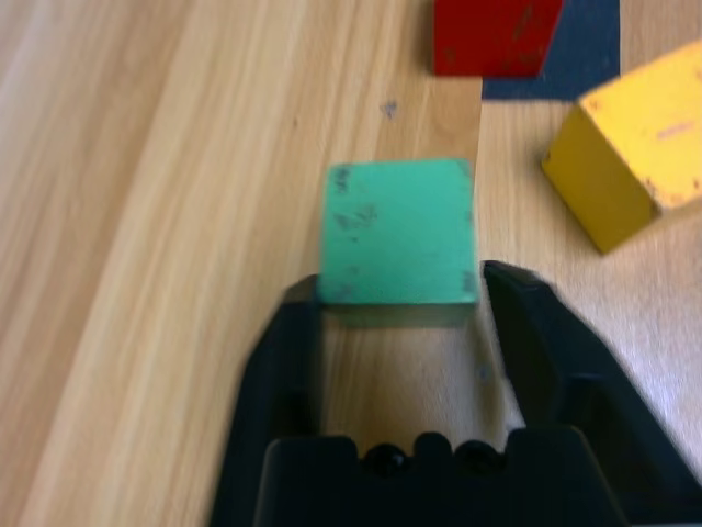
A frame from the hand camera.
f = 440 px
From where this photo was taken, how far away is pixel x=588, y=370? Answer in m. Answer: approx. 0.081 m
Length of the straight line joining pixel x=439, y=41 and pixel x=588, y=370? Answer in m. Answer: approx. 0.133 m
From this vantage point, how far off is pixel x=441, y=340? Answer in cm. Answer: approx. 15.2 cm
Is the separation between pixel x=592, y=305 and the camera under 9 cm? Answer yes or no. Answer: no
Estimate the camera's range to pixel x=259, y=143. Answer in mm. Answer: approx. 181 mm
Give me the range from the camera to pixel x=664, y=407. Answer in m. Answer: approx. 0.133 m
